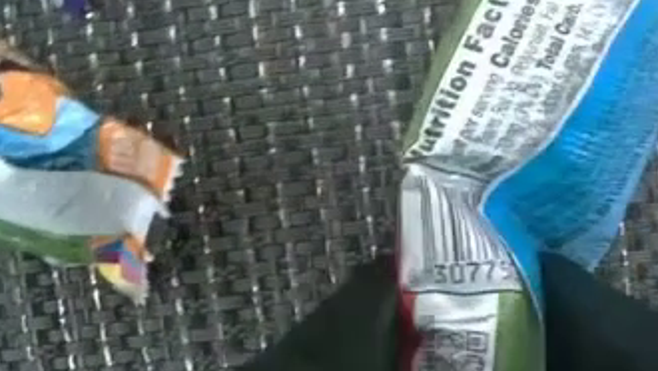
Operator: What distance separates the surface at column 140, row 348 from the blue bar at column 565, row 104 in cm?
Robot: About 8.9 centimeters
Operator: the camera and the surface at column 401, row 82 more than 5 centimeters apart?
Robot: Yes
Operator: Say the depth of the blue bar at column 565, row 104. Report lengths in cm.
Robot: About 9.1 centimeters
